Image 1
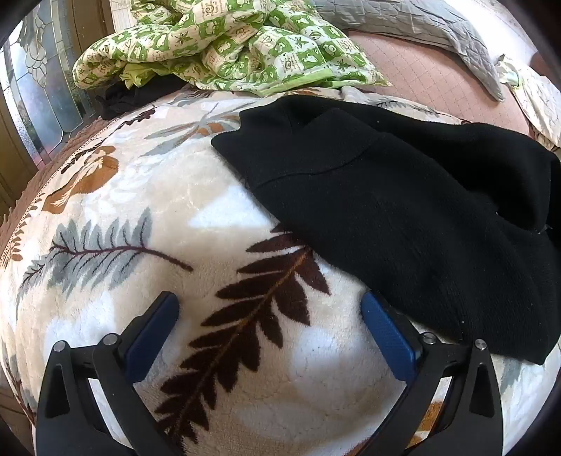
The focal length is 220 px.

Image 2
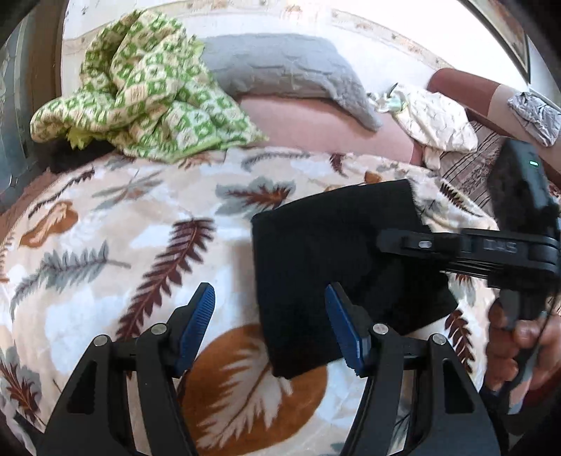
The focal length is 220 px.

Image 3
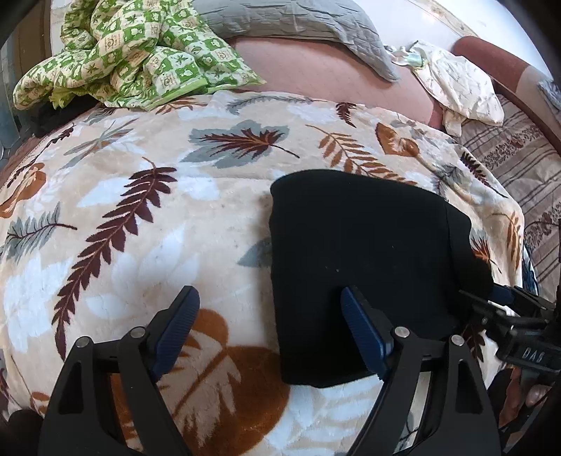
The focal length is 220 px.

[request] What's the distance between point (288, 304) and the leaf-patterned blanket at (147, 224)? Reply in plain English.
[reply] The distance separating point (288, 304) and the leaf-patterned blanket at (147, 224) is roughly 5.7 inches.
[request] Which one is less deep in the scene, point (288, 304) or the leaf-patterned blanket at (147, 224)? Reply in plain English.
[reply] Of the leaf-patterned blanket at (147, 224) and point (288, 304), the one nearer the lens is point (288, 304).
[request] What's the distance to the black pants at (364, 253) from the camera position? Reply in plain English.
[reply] By my estimate, the black pants at (364, 253) are 5.5 inches from the camera.
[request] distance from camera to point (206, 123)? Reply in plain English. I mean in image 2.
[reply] The z-distance from the camera to point (206, 123) is 17.5 inches.
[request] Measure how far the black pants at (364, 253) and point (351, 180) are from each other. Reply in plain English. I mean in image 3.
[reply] The actual distance between the black pants at (364, 253) and point (351, 180) is close to 2.4 inches.
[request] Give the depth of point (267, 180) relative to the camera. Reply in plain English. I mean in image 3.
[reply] The range from the camera to point (267, 180) is 9.2 inches.
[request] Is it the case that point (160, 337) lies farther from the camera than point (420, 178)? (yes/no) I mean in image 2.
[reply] no
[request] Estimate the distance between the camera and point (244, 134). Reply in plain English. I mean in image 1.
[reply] From where the picture was taken, point (244, 134) is about 6.5 inches away.
